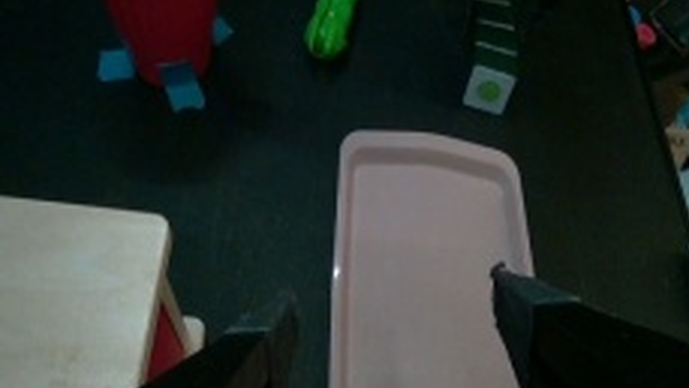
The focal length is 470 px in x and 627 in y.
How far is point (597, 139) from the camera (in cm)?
44.1
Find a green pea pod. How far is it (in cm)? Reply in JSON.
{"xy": [326, 31], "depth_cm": 39.3}
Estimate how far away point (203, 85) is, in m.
0.385
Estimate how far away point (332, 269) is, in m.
0.334
